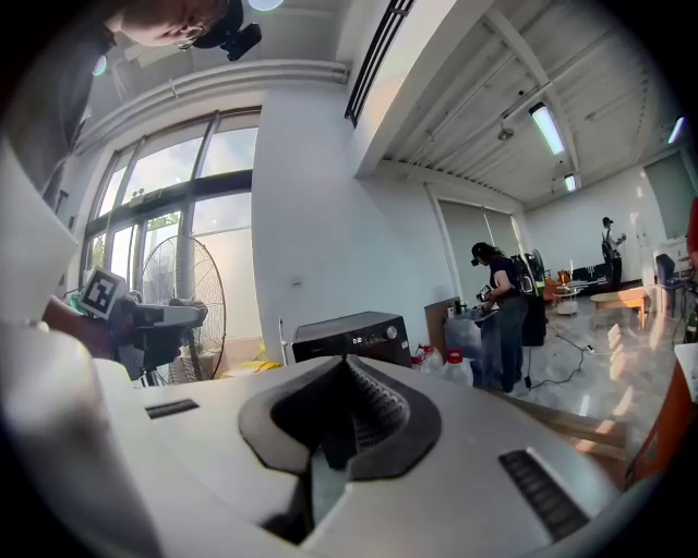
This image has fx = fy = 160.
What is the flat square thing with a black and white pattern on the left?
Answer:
It is a printed square marker, like those used for tracking.
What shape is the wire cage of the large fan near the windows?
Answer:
Round
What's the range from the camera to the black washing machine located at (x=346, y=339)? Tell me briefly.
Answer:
76 centimeters, roughly.
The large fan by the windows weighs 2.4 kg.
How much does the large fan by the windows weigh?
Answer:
2.4 kg
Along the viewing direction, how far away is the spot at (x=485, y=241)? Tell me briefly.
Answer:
272 centimeters from the camera.
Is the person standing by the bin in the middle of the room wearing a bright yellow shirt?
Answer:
No, that person's shirt is dark.
